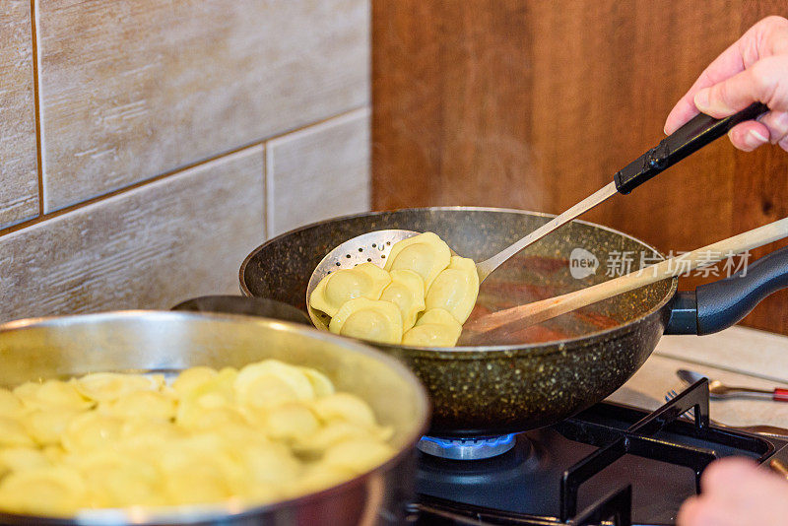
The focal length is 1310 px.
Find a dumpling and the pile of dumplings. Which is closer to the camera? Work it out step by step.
Dumpling: at (112, 385), depth ≈ 80.0 cm
Pile of dumplings: at (402, 295), depth ≈ 96.6 cm
Compare the depths: 80.0 < 96.6
Closer to the camera: dumpling
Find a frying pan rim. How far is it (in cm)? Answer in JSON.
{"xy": [490, 348], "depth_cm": 82.7}
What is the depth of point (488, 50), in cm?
128.6
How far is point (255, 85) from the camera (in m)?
1.210
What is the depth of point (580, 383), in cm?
86.7
